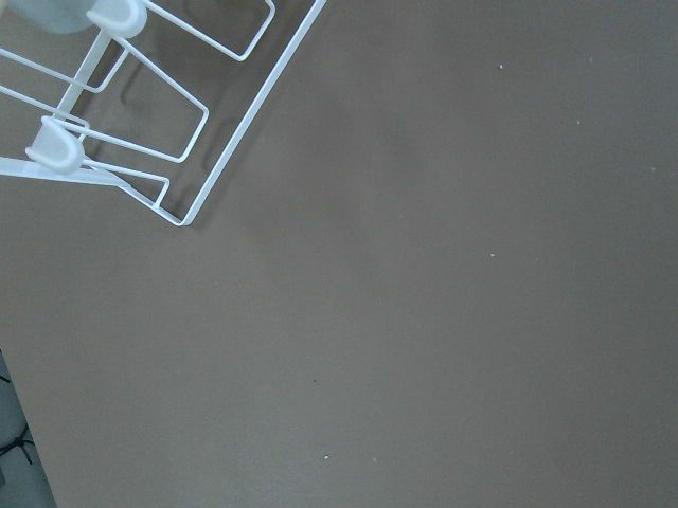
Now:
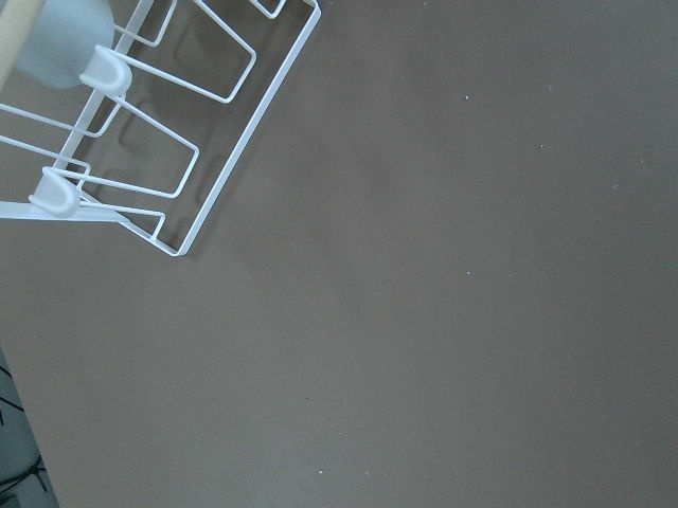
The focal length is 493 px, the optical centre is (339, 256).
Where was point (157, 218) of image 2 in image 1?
[161, 184]
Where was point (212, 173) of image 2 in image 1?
[222, 137]
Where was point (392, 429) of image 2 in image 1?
[403, 415]
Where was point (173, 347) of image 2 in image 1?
[174, 322]
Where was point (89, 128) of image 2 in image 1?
[89, 82]
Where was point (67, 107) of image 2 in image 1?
[65, 59]
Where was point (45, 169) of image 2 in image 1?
[44, 119]
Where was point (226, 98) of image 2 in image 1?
[240, 56]
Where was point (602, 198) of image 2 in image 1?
[639, 181]
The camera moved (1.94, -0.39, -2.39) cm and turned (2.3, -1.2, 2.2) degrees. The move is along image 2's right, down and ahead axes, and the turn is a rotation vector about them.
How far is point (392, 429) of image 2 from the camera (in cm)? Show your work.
In image 1: (403, 415)
Lens distortion: small
With the camera's turn undone = (403, 415) rotated by (-2.3, 1.2, -2.2) degrees = (421, 435)
Parallax in x = 421 - 392 = 29 px
Pixels from centre = 421 - 339 = 82 px
Depth = (focal length * move right - pixels from centre * move ahead) / parallax = (493 * 1.94 - 82 * (-2.39)) / 29 = (956.42 - (-195.98)) / 29 = 1152.4 / 29 = 39.7 cm
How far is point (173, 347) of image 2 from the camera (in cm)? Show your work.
In image 1: (174, 322)
Lens distortion: small
With the camera's turn undone = (174, 322) rotated by (-2.3, 1.2, -2.2) degrees = (187, 348)
Parallax in x = 187 - 173 = 14 px
Pixels from centre = 187 - 339 = -152 px
Depth = (focal length * move right - pixels from centre * move ahead) / parallax = (493 * 1.94 - (-152) * (-2.39)) / 14 = (956.42 - 363.28) / 14 = 593.14 / 14 = 42.4 cm
